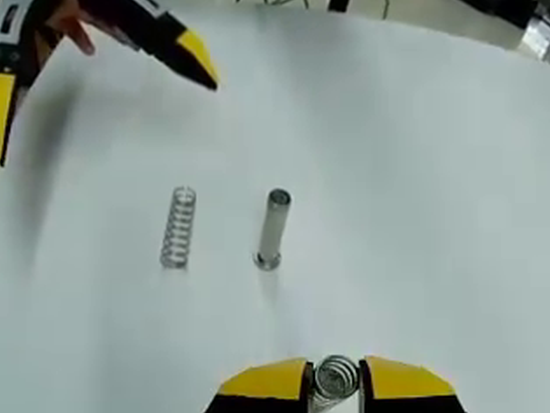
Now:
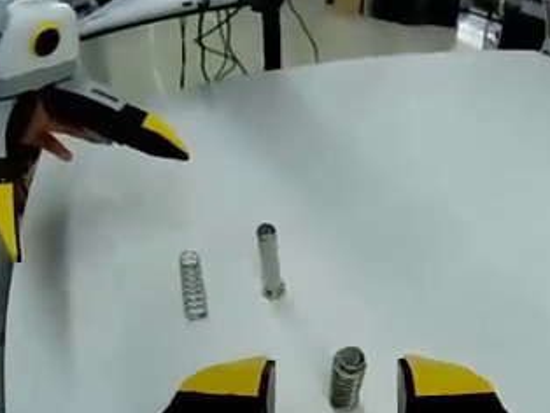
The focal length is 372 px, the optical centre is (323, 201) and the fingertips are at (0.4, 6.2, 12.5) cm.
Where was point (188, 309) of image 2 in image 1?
[167, 253]
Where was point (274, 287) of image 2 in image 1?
[268, 257]
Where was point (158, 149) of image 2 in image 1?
[187, 70]
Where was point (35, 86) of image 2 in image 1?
out of view
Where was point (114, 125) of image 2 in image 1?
[147, 32]
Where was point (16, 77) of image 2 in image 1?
out of view
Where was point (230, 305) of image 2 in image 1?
[214, 262]
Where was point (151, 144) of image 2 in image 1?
[181, 62]
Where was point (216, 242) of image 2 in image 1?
[220, 185]
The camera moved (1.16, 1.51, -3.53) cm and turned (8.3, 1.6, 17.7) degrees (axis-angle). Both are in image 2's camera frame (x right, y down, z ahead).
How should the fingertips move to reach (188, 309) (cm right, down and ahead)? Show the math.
Match in image 1: (167, 253)
Lens distortion: significant, but it mostly cancels in the depth
With the camera's turn undone = (167, 253) rotated by (-8.3, -1.6, -17.7) degrees = (181, 359)
Shift in y = 359 - 309 = 50 px
Pixels from centre = 359 - 201 = 158 px
Depth = (focal length * move down - pixels from centre * move ahead) / shift = (372 * 1.51 - 158 * (-3.53)) / 50 = (561.72 - (-557.74)) / 50 = 1119.46 / 50 = 22.4 cm
Right of the camera: about -8.8 cm
Down from the camera: about 7.1 cm
From the fingertips = (right, down, depth) - fingertips = (-8.8, 7.1, 22.4) - (0.4, 6.2, 12.5) = (-9.2, 0.9, 9.9) cm
Between the fingers? no
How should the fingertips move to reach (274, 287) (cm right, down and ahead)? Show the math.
Match in image 1: (268, 257)
Lens distortion: small
With the camera's turn undone = (268, 257) rotated by (-8.3, -1.6, -17.7) degrees = (284, 330)
Shift in y = 330 - 287 = 43 px
Pixels from centre = 330 - 201 = 129 px
Depth = (focal length * move down - pixels from centre * move ahead) / shift = (372 * 1.51 - 129 * (-3.53)) / 43 = (561.72 - (-455.37)) / 43 = 1017.09 / 43 = 23.7 cm
Right of the camera: about -3.2 cm
Down from the camera: about 5.7 cm
From the fingertips = (right, down, depth) - fingertips = (-3.2, 5.7, 23.7) - (0.4, 6.2, 12.5) = (-3.6, -0.5, 11.2) cm
Between the fingers? no
